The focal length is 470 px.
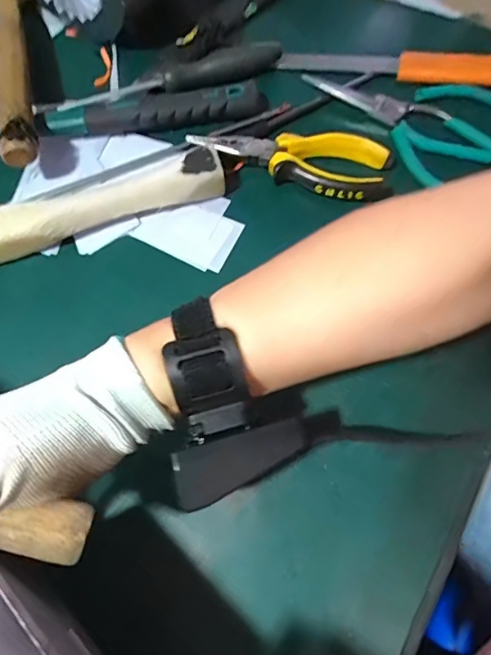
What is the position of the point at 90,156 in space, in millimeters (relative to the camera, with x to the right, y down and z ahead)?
(-126, -139, 383)

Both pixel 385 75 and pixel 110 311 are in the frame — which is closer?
pixel 110 311

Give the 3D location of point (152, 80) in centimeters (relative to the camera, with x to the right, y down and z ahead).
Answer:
(-7.9, -21.0, 40.0)

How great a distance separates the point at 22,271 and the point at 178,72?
20.7 cm

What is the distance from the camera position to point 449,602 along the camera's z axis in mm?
578

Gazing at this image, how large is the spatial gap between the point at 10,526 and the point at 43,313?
178mm

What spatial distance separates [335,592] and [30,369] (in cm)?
24.1

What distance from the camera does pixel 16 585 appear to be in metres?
0.20

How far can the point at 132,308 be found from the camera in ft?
1.13

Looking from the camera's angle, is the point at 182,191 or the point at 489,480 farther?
the point at 489,480

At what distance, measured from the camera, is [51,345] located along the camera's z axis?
333 millimetres

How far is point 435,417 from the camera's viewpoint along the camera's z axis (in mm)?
300

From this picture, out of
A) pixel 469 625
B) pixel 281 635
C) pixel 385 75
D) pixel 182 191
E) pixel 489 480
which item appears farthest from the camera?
pixel 469 625

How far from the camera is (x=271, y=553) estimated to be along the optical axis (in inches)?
10.98

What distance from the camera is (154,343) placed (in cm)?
22.4

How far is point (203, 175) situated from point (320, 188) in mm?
87

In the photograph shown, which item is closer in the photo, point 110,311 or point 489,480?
point 110,311

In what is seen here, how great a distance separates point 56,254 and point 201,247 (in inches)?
4.42

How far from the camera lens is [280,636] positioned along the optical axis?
10.32 inches

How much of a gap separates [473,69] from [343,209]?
0.16m

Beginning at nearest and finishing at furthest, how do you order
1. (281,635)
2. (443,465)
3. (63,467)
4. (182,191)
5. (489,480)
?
(63,467), (281,635), (443,465), (182,191), (489,480)

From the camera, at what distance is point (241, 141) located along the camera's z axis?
0.36 metres

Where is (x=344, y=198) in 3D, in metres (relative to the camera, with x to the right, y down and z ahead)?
(0.075, -0.097, 0.353)
